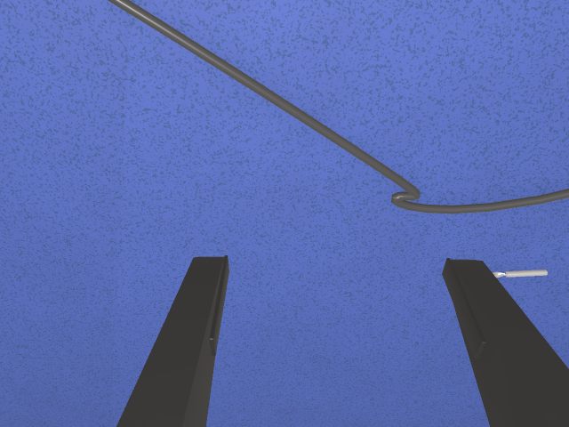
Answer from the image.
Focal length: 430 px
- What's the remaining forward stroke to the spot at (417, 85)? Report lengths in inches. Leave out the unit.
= 7.0
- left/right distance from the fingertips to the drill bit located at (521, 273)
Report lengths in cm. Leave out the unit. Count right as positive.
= +17.0
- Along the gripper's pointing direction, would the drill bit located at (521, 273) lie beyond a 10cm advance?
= Yes.
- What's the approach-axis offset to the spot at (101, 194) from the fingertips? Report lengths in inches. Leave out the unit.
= 7.2
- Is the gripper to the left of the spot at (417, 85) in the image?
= Yes.
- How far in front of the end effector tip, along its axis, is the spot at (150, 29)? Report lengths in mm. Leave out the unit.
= 179
